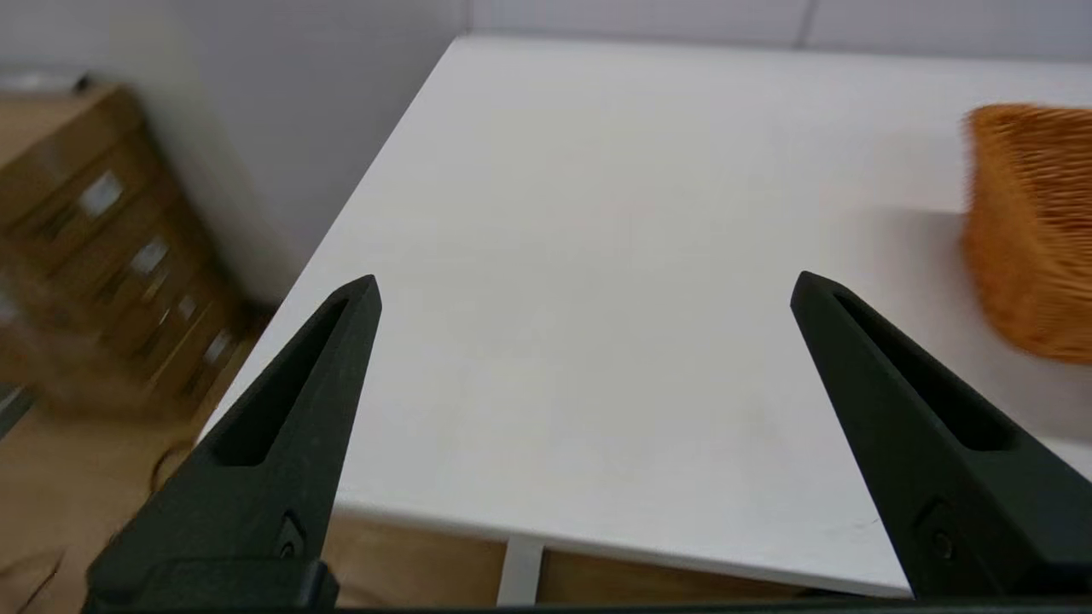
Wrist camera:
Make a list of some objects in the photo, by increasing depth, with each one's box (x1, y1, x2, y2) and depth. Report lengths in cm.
orange wicker basket: [963, 105, 1092, 362], 29.5 cm
brown wooden drawer cabinet: [0, 85, 247, 418], 94.2 cm

